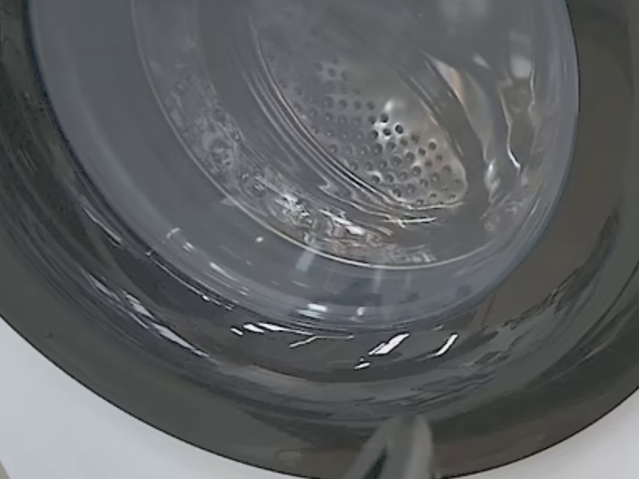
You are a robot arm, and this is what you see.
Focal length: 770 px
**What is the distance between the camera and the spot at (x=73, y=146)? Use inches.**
Looks like 22.0 inches.

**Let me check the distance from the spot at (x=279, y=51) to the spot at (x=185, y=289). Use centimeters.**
About 16.5 centimeters.

